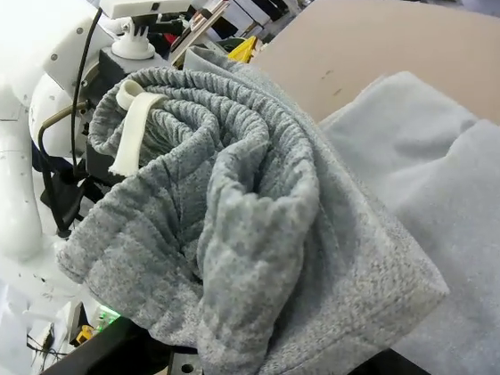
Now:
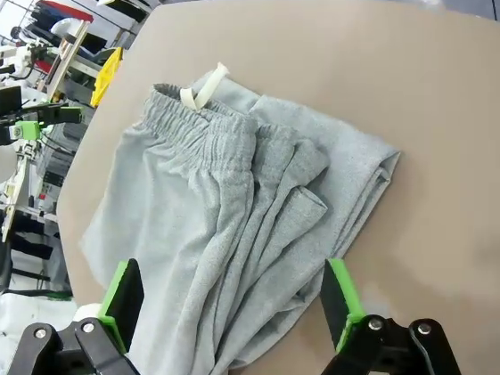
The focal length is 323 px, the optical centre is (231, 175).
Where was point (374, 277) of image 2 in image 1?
out of view
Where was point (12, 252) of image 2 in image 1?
[83, 199]
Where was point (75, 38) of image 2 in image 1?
[210, 14]
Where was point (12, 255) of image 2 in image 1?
[81, 201]
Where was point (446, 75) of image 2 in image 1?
out of view
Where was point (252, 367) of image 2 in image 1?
out of view
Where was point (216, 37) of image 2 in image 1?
[407, 37]
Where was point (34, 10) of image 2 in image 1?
out of view
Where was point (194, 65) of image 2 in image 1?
[375, 60]
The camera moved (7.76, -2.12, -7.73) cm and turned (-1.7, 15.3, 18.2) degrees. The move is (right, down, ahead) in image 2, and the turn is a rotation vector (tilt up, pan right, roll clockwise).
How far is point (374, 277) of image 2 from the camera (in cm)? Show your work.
Match in image 1: out of view, so can't triangulate
Depth by eye ~ 17.8 cm
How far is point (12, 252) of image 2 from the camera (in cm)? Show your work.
Match in image 1: (83, 199)
Lens distortion: too large to triangulate
Depth by eye ~ 259.5 cm
